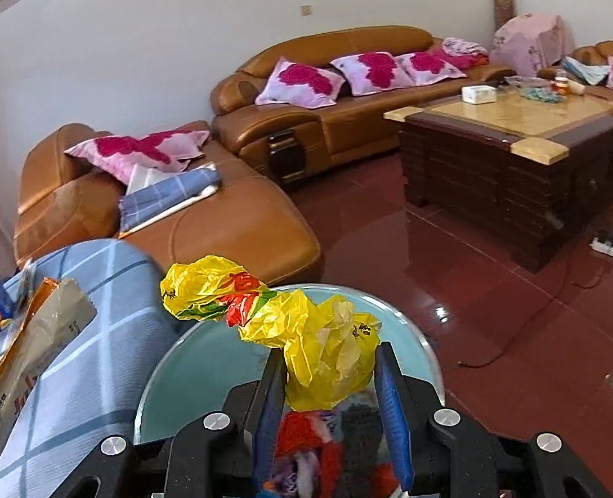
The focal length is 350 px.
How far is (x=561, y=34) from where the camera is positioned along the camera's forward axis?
7.807 feet

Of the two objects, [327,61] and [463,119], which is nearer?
[463,119]

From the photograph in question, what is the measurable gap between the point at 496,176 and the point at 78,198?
1480mm

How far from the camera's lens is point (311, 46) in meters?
2.282

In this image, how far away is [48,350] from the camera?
171 millimetres

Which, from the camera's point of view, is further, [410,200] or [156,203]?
[410,200]

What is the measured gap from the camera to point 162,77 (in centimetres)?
219.9

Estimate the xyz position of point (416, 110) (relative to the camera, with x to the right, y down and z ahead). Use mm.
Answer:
(461, -603, 1359)

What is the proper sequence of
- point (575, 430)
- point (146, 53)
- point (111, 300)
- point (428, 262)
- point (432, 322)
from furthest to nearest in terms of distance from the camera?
point (146, 53) > point (428, 262) > point (432, 322) > point (575, 430) > point (111, 300)

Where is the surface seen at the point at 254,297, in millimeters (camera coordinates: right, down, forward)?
(-20, 18, 128)

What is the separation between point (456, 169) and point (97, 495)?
52.98 inches

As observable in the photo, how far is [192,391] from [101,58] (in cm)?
264.7

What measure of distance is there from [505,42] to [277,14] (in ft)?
7.595

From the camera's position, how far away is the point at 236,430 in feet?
0.242

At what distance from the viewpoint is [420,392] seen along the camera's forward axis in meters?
0.085

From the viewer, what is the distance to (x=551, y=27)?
2.317 meters

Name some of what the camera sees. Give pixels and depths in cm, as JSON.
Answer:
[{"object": "dark coffee table", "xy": [517, 153], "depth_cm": 86.4}, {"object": "crumpled yellow plastic wrapper", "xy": [326, 344], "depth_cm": 10.5}, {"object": "packet", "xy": [44, 344], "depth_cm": 17.0}]

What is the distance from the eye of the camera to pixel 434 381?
190 millimetres
